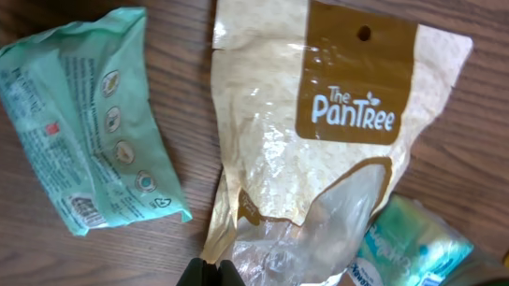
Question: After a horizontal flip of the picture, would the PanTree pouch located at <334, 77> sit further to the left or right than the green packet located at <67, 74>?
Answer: Left.

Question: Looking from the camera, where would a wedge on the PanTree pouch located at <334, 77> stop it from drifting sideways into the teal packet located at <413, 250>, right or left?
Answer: Right.

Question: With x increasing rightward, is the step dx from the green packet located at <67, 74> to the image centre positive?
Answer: Yes.

